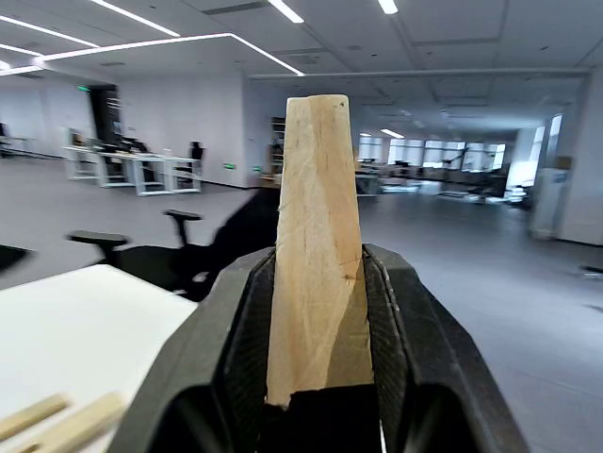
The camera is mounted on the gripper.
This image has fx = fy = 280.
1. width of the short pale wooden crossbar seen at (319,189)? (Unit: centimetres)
2.9 cm
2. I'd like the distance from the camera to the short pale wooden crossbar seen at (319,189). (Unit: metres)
0.106 m
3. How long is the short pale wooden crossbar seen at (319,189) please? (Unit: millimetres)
111 mm
